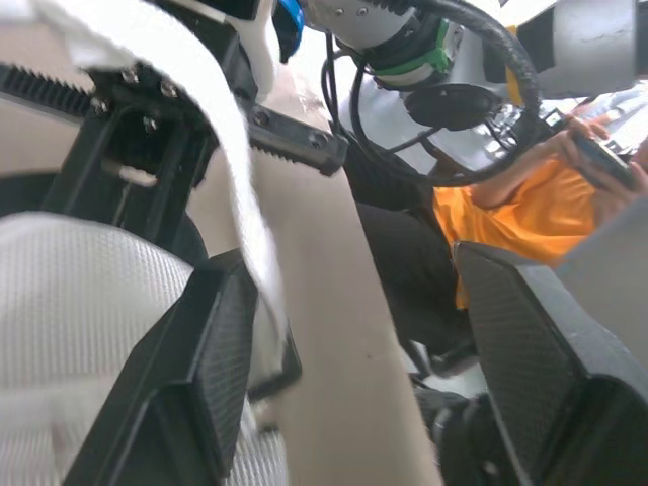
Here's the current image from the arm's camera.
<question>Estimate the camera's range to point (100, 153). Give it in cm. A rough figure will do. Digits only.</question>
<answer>11</answer>
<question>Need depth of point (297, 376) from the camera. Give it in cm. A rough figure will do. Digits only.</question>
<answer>17</answer>
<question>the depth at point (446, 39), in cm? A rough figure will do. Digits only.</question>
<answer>22</answer>
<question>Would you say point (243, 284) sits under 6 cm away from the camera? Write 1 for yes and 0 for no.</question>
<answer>0</answer>
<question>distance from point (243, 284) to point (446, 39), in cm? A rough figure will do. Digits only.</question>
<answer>20</answer>
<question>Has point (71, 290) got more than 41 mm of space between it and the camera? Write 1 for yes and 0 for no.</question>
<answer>1</answer>
